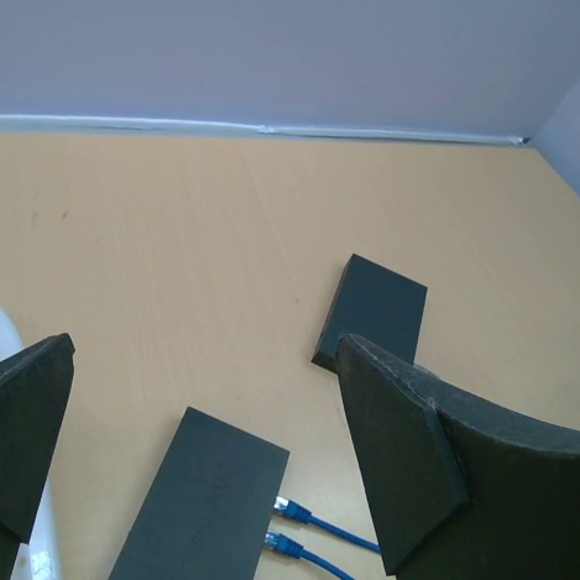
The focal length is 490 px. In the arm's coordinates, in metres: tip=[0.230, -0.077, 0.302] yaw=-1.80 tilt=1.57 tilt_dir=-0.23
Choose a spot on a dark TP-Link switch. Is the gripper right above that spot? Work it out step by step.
Dark TP-Link switch: at (202, 521)
Going straight down, the gripper lands at: (149, 536)
Error right in the image ~ 0.039 m
Error up in the image ~ 0.013 m
Image right, in the arm's axes = (cos(yaw), sin(yaw)) = (cos(-1.80), sin(-1.80)) = (-0.227, -0.974)
Image up, in the arm's axes = (-sin(yaw), cos(yaw)) = (0.974, -0.227)
Move = error right * image right + error up * image up = 0.039 * (-0.227, -0.974) + 0.013 * (0.974, -0.227) = (0.004, -0.041) m
Target = tip + move = (0.230, -0.077) + (0.004, -0.041) = (0.234, -0.118) m
Distance to move = sqrt(0.004**2 + (-0.041)**2) = 0.041 m
Lined up (within 0.02 m)? 0.041 >= 0.02, so no
